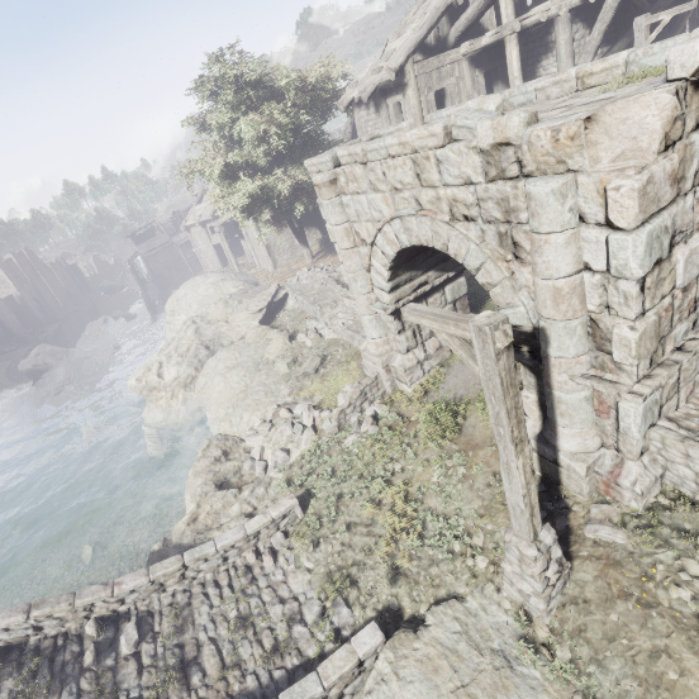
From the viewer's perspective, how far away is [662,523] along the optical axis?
6.33m

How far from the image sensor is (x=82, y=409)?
28942 millimetres

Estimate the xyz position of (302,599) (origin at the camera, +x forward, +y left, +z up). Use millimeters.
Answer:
(8536, 1017, -5191)

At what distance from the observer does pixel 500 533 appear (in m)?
7.42

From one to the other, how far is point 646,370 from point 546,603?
365 centimetres

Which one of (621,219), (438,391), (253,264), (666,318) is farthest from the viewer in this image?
(253,264)

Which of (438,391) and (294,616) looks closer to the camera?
(294,616)

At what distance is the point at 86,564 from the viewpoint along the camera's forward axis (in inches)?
536

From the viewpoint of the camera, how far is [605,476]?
6699mm

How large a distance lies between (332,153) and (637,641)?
9805 mm

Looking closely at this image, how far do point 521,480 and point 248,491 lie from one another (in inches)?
337

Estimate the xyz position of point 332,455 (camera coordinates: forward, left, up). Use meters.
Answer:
(11.12, 0.50, -2.86)

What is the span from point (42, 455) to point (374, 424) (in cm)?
2357

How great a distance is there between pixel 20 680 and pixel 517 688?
8.40 m

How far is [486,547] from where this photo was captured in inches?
293

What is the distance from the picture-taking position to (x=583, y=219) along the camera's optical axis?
5.10 meters

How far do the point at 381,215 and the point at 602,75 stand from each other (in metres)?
4.09

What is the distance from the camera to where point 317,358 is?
48.6ft

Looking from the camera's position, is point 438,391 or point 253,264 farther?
point 253,264

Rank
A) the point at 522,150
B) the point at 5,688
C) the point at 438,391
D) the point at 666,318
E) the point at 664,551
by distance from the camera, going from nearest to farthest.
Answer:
1. the point at 522,150
2. the point at 666,318
3. the point at 664,551
4. the point at 5,688
5. the point at 438,391

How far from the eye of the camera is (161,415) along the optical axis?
20367 millimetres

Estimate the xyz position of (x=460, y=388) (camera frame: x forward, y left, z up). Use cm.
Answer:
(1048, -277, -96)
